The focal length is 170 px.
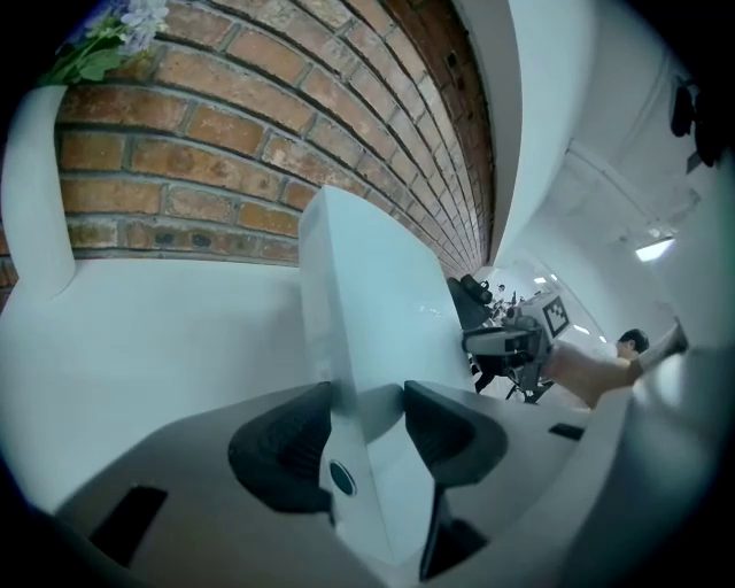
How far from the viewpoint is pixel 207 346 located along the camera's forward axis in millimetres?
167

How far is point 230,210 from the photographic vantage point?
0.753ft

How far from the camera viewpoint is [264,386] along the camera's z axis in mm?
181

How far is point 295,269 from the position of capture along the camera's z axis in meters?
0.400

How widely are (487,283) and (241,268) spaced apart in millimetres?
3710

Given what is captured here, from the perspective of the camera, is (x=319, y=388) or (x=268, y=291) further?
(x=268, y=291)

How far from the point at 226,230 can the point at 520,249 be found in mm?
4064

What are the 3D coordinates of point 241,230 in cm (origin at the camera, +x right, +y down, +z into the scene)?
(-22.9, -12.0, 26.7)

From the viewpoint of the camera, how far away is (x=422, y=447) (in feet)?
0.233

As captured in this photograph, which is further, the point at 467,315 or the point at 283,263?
the point at 467,315

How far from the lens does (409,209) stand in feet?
1.702

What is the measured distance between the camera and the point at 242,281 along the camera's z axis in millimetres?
276

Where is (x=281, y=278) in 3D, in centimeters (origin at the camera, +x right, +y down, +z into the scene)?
(-18.2, -3.7, 34.9)

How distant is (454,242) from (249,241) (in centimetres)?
107.4

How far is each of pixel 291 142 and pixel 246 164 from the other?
7.9 cm

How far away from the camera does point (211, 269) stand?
0.814 feet

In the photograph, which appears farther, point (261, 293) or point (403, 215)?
point (403, 215)

